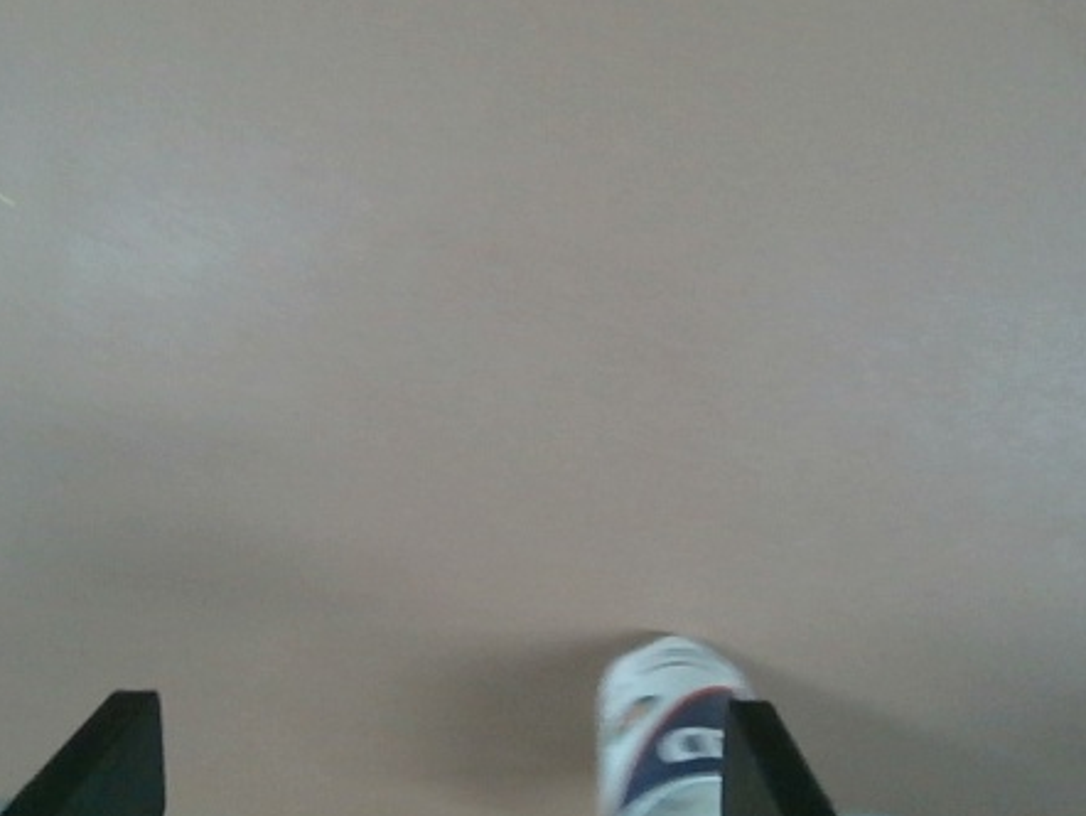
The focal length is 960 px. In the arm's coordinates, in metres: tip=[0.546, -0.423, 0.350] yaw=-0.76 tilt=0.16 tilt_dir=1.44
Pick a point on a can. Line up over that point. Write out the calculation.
Can: pixel (674, 804)
Where the gripper would land: (551, 535)
Error right in the picture ≈ 0.049 m
Error up in the picture ≈ -0.067 m
Picture right, in the arm's axes = (cos(yaw), sin(yaw)) = (cos(-0.76), sin(-0.76)) = (0.725, -0.689)
Picture up, in the arm's axes = (-sin(yaw), cos(yaw)) = (0.689, 0.725)
Move = error right × picture right + error up × picture up = 0.049 × (0.725, -0.689) + (-0.067) × (0.689, 0.725) = (-0.011, -0.082) m
Goal = tip + move = (0.546, -0.423) + (-0.011, -0.082) = (0.535, -0.505) m
Distance to move = √((-0.011)² + (-0.082)²) = 0.083 m
Lined up to begin with (within 0.02 m)? 0.083 ≥ 0.02, so no
